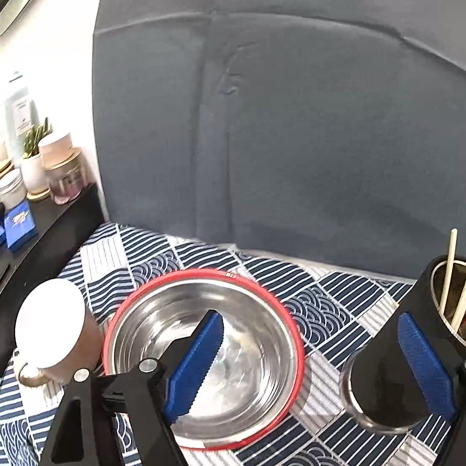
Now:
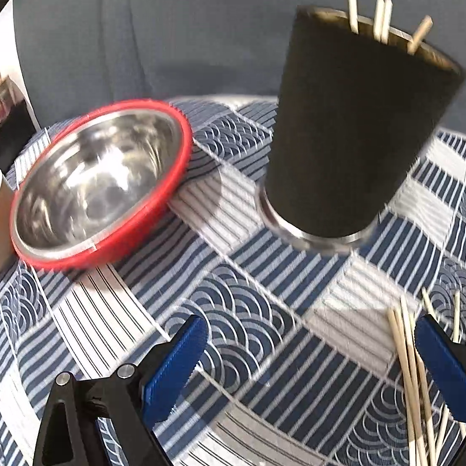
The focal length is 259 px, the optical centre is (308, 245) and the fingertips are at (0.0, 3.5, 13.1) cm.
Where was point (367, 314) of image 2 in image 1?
out of view
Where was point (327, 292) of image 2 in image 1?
[386, 463]
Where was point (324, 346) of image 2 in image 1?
out of view
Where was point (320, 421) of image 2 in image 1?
out of view
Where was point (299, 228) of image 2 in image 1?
[374, 420]
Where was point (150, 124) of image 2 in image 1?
[260, 313]
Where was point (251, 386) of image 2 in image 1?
out of view
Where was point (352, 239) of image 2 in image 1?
[407, 426]
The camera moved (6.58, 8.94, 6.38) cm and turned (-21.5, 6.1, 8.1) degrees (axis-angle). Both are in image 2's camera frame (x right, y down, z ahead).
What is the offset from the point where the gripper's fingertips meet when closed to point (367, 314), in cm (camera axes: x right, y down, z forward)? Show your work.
Match in image 1: out of view, so can't triangulate
Depth ≈ 19.2 cm
Right of the camera ≈ 4.6 cm
Down from the camera ≈ 5.4 cm
From the fingertips = (right, down, depth) - fingertips = (4.6, 5.4, 19.2) - (0.0, 3.5, 13.1) = (4.6, 1.9, 6.1) cm
Would the fingertips close on that exact spot? no
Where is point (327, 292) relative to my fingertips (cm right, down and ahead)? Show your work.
Match in image 1: (386, 463)
Lens distortion: too large to triangulate
Depth ≈ 19.4 cm
Right of the camera = (x - centre x) * depth / focal length = (327 - 308) * 19.4 / 259 = 1.4 cm
Down from the camera = (y - centre y) * depth / focal length = (292 - 245) * 19.4 / 259 = 3.5 cm
From the fingertips = (right, down, depth) - fingertips = (1.4, 3.5, 19.4) - (0.0, 3.5, 13.1) = (1.4, 0.0, 6.3) cm
Would the fingertips close on that exact spot? no
